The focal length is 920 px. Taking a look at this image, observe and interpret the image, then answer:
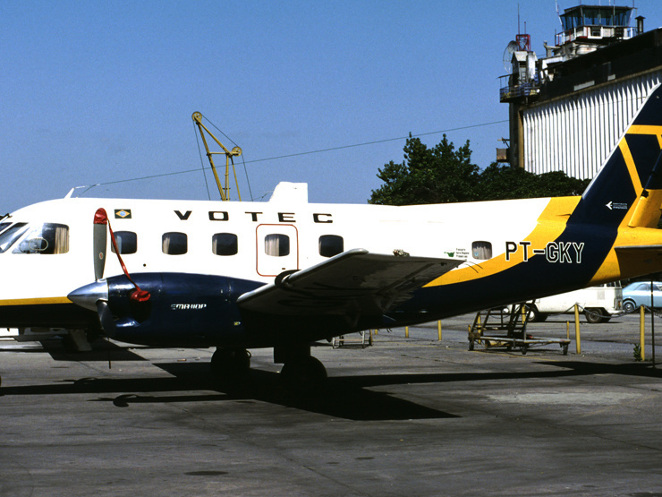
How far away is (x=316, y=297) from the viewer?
48.0ft

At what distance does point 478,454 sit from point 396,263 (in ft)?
10.9

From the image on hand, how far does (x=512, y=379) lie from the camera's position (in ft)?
63.2

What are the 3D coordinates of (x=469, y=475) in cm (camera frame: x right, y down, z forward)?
(140, 231, 939)

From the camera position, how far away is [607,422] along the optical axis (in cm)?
1319

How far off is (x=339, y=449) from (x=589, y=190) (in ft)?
34.8

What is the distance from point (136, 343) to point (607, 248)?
9877 millimetres

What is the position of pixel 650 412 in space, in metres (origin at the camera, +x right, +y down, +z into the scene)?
(4.85, 2.49, 14.14)

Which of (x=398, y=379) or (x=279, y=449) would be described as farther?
(x=398, y=379)

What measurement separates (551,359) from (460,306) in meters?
7.12

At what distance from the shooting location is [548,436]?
471 inches

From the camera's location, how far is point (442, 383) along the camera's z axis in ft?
60.7

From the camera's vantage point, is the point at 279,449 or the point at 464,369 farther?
the point at 464,369

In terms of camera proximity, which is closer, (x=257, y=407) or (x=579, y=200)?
(x=257, y=407)

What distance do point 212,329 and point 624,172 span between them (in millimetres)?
9872

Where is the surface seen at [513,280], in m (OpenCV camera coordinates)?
(3.55, 0.63, 18.12)

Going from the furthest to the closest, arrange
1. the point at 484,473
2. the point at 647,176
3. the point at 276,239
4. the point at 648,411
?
the point at 647,176 > the point at 276,239 > the point at 648,411 > the point at 484,473

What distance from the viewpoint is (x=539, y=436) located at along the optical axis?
39.2 ft

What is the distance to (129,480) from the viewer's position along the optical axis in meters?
9.09

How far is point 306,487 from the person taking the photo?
8.80 metres

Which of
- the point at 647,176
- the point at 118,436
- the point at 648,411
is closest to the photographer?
the point at 118,436

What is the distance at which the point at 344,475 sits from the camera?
9.44 m

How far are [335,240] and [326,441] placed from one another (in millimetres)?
6357
